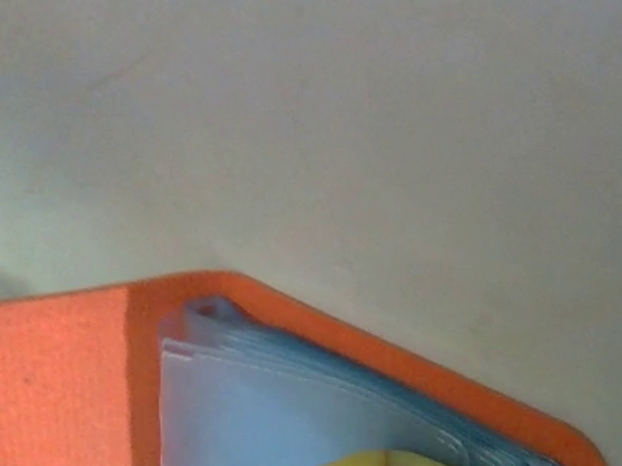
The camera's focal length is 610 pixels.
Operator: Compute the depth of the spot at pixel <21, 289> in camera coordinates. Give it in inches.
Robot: 7.0 inches
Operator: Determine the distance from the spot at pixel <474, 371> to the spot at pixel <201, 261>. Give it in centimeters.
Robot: 5.8 centimeters
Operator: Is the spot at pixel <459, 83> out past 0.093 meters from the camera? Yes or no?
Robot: no
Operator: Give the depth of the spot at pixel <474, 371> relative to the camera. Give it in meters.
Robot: 0.083 meters
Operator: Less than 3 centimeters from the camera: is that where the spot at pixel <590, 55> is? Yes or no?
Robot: no
